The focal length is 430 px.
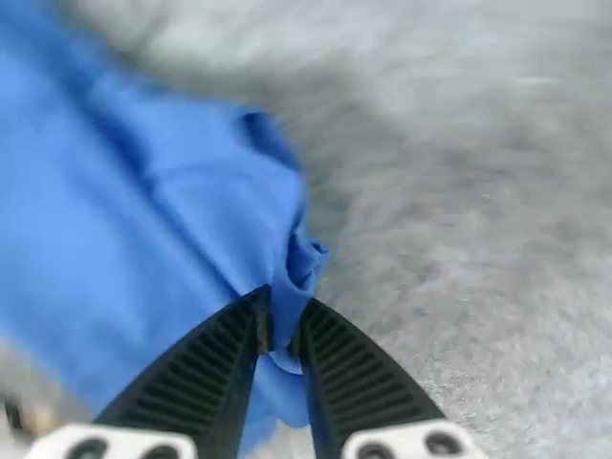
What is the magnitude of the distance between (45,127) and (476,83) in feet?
0.502

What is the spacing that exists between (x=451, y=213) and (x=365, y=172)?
1.55 inches

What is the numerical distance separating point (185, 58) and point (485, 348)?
0.589 feet

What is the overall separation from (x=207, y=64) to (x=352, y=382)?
4.59 inches

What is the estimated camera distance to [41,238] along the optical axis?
6.83 inches

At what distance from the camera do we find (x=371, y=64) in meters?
0.150

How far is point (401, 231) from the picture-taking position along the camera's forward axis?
17.9cm

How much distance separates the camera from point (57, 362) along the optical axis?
0.201 m

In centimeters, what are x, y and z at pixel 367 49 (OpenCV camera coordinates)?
(1.8, -6.2, 14.8)

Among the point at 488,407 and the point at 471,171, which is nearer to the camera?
the point at 471,171

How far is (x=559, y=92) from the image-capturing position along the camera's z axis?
15.3 cm

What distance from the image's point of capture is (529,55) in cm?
14.8

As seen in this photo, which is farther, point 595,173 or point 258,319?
point 595,173

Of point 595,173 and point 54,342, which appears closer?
point 595,173

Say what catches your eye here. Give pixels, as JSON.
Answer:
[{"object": "blue shirt", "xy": [143, 248]}]

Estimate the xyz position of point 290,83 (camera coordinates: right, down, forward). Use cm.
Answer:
(-0.9, -5.2, 15.4)

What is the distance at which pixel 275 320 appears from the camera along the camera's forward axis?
0.416 feet

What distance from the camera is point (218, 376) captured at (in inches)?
3.67
